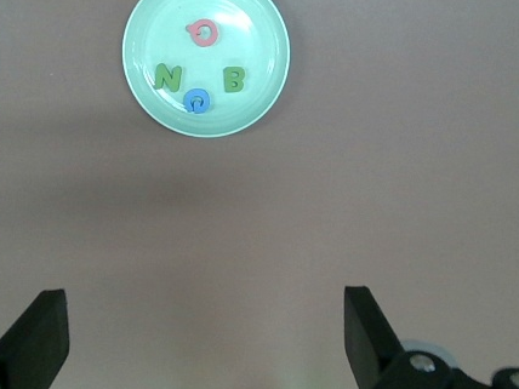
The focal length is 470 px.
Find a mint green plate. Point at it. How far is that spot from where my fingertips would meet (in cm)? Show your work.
Where the fingertips would meet: at (205, 296), depth ≈ 16.4 cm
Mint green plate: at (205, 38), depth ≈ 57.2 cm
Ahead = object depth - fingertip depth = 57.2 - 16.4 = 40.8 cm
Right of the fingertips ≈ -2.7 cm
Down from the fingertips ≈ -16.6 cm
Total distance = sqrt(ahead^2 + right^2 + down^2) = sqrt(40.8^2 + (-2.7)^2 + (-16.6)^2) = 44.1 cm
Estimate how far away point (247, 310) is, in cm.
64.3
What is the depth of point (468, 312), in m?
0.635
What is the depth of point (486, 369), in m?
0.650
